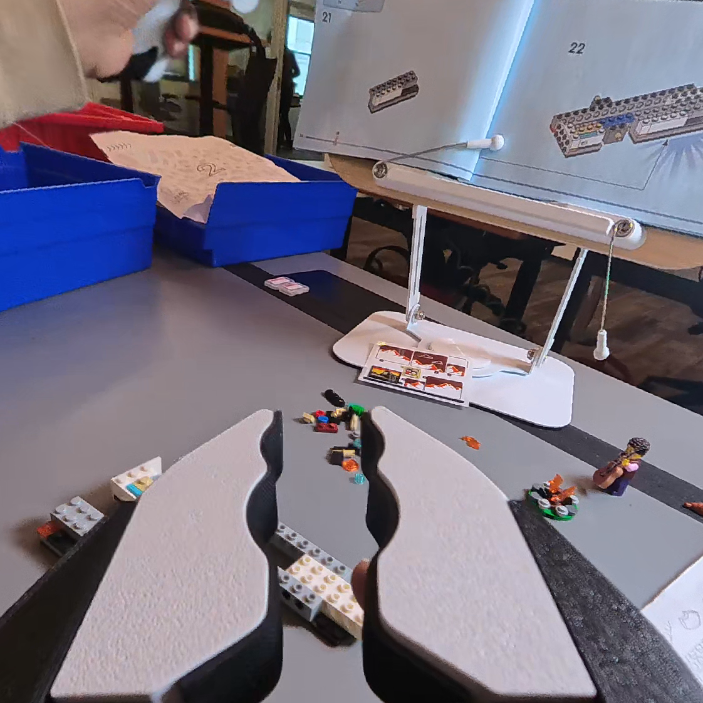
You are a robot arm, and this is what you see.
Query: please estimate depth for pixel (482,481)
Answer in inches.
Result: 3.9
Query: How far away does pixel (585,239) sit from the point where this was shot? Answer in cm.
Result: 40.0
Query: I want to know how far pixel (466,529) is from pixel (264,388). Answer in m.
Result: 0.343
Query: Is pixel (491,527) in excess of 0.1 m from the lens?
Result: nope
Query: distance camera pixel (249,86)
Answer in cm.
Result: 364.1
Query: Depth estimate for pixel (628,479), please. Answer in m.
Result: 0.353
